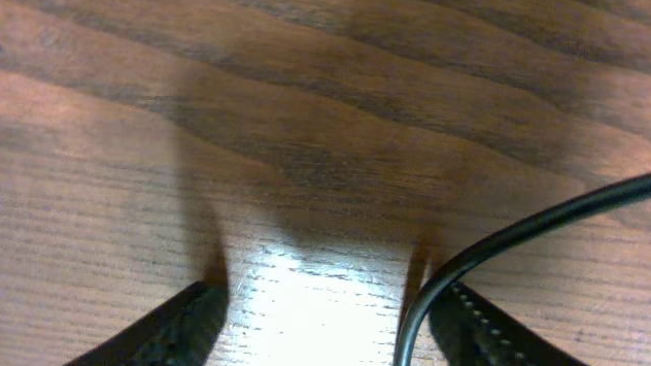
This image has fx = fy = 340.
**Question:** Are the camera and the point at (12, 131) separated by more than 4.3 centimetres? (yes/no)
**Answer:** yes

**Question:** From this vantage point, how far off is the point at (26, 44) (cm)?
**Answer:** about 7.7 centimetres

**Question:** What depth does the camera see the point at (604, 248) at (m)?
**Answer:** about 0.092 metres

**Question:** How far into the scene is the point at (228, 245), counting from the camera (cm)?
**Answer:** about 9.2 centimetres

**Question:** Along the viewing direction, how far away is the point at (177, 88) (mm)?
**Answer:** about 80 millimetres

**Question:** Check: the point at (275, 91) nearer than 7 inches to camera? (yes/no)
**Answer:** yes

